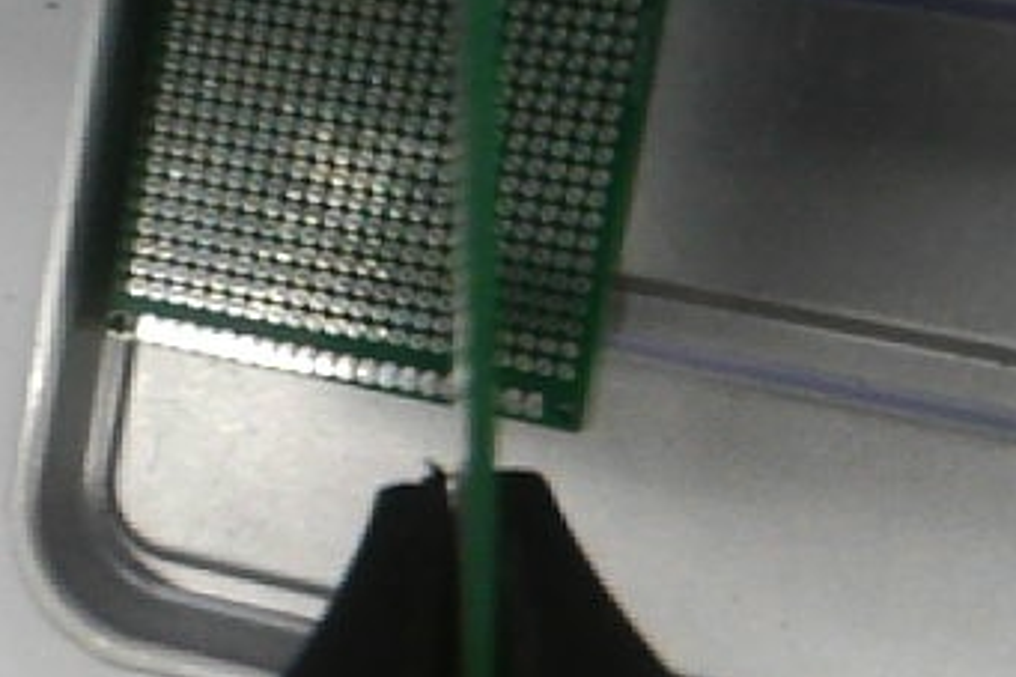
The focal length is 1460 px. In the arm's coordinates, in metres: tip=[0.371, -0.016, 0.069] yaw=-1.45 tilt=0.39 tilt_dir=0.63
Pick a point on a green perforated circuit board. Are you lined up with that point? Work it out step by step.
Green perforated circuit board: at (290, 195)
Going straight down, the gripper lands at: (567, 450)
Error right in the image ≈ -0.034 m
Error up in the image ≈ 0.030 m
Image right, in the arm's axes = (cos(yaw), sin(yaw)) = (cos(-1.45), sin(-1.45)) = (0.121, -0.993)
Image up, in the arm's axes = (-sin(yaw), cos(yaw)) = (0.993, 0.121)
Move = error right * image right + error up * image up = -0.034 * (0.121, -0.993) + 0.030 * (0.993, 0.121) = (0.026, 0.037) m
Target = tip + move = (0.371, -0.016) + (0.026, 0.037) = (0.397, 0.021) m
Length of the move = sqrt(0.026^2 + 0.037^2) = 0.045 m
Lined up (within 0.02 m)? 0.045 >= 0.02, so no
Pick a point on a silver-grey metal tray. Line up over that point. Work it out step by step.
Silver-grey metal tray: at (987, 451)
Going straight down, the gripper lands at: (567, 450)
Error right in the image ≈ 0.047 m
Error up in the image ≈ 0.000 m
Image right, in the arm's axes = (cos(yaw), sin(yaw)) = (cos(-1.45), sin(-1.45)) = (0.121, -0.993)
Image up, in the arm's axes = (-sin(yaw), cos(yaw)) = (0.993, 0.121)
Move = error right * image right + error up * image up = 0.047 * (0.121, -0.993) + 0.000 * (0.993, 0.121) = (0.006, -0.047) m
Target = tip + move = (0.371, -0.016) + (0.006, -0.047) = (0.377, -0.063) m
Length of the move = sqrt(0.006^2 + (-0.047)^2) = 0.047 m
Already lined up (within 0.02 m)? 0.047 >= 0.02, so no
